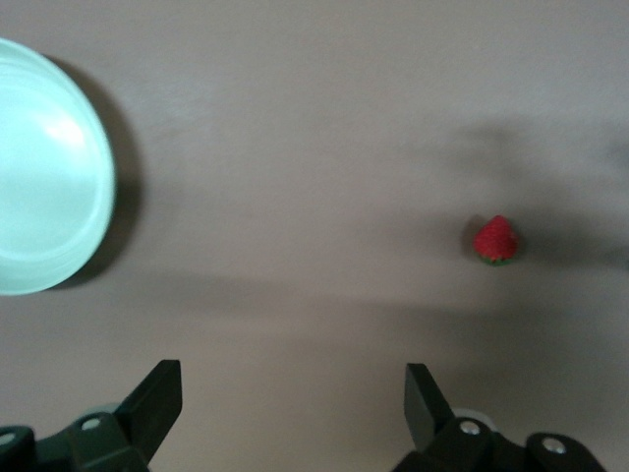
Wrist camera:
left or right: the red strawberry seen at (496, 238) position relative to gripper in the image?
Right
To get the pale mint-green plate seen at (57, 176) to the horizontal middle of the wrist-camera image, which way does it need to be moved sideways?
Right
